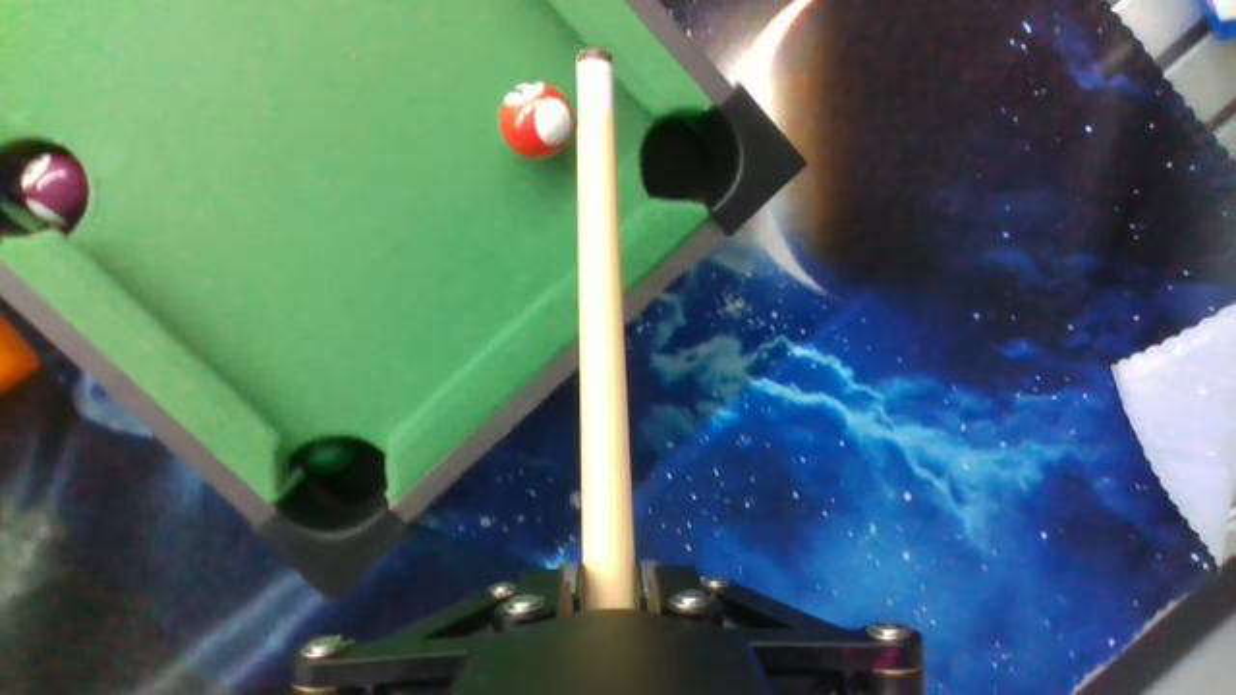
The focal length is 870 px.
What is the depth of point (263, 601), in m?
0.377
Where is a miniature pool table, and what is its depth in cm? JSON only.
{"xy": [290, 251], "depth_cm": 30.9}
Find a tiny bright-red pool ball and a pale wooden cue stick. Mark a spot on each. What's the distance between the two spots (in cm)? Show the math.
Tiny bright-red pool ball: pixel (535, 118), depth ≈ 29.1 cm
Pale wooden cue stick: pixel (601, 331), depth ≈ 18.1 cm
Offset across the image ≈ 7.6 cm
Depth offset = 29.1 - 18.1 = 11.0 cm
Distance = √(offset across the image² + depth offset²) = √(7.6² + 11.0²) = 13.4 cm
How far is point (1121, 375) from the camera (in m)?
0.403
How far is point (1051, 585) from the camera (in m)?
0.420
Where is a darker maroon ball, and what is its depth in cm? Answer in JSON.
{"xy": [51, 188], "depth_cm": 30.0}
